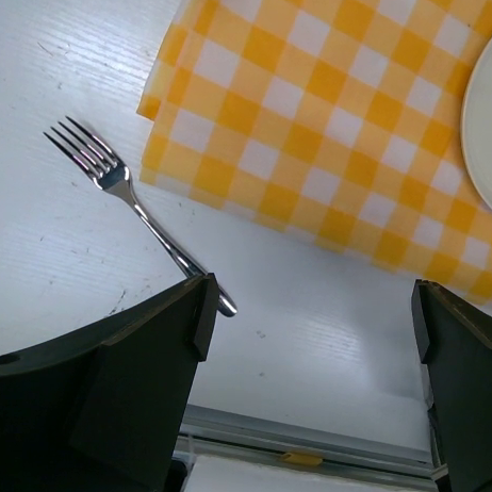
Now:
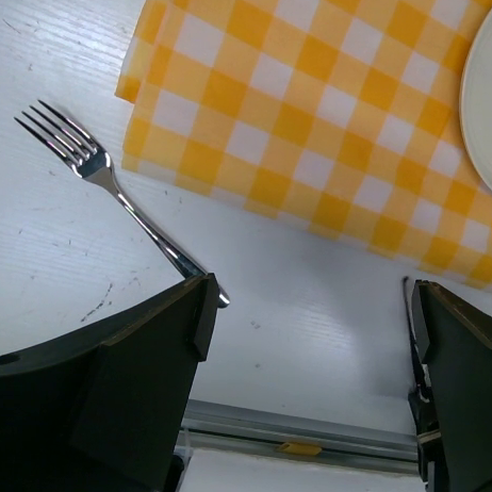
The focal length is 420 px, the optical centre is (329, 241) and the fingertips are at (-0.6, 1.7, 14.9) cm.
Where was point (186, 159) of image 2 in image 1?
[201, 173]
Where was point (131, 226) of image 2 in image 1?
[146, 236]
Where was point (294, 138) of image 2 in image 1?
[303, 156]
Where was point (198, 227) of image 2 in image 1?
[209, 238]
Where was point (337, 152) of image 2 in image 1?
[343, 170]
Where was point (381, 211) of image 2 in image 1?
[385, 226]
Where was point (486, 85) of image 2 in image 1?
[486, 109]
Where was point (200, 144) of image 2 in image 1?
[214, 159]
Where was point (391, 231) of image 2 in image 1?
[393, 246]
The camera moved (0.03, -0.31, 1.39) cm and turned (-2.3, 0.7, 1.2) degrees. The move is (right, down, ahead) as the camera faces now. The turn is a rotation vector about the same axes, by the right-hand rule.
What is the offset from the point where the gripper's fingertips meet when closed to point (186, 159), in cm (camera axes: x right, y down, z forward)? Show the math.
Same point in image 1: (201, 173)
Lens distortion: small
With the camera's turn undone = (201, 173) rotated by (2.3, -0.7, -1.2) degrees = (193, 158)
Parallax in x = 193 - 186 = 7 px, too small to triangulate
Depth by eye ≈ 29.5 cm
Right of the camera = (x - centre x) * depth / focal length = (186 - 329) * 29.5 / 420 = -10.0 cm
Down from the camera = (y - centre y) * depth / focal length = (159 - 241) * 29.5 / 420 = -5.8 cm
Offset = (right, down, depth) - fingertips = (-10.0, -5.8, 29.5) - (-0.6, 1.7, 14.9) = (-9.4, -7.5, 14.6) cm
Between the fingers? no
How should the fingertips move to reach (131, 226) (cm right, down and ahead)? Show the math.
Same point in image 1: (146, 236)
Lens distortion: small
With the camera's turn undone = (146, 236) rotated by (2.3, -0.7, -1.2) degrees = (139, 223)
Parallax in x = 139 - 131 = 8 px, too small to triangulate
Depth by eye ≈ 31.2 cm
Right of the camera = (x - centre x) * depth / focal length = (131 - 329) * 31.2 / 420 = -14.7 cm
Down from the camera = (y - centre y) * depth / focal length = (226 - 241) * 31.2 / 420 = -1.1 cm
Offset = (right, down, depth) - fingertips = (-14.7, -1.1, 31.2) - (-0.6, 1.7, 14.9) = (-14.1, -2.8, 16.3) cm
Between the fingers? no
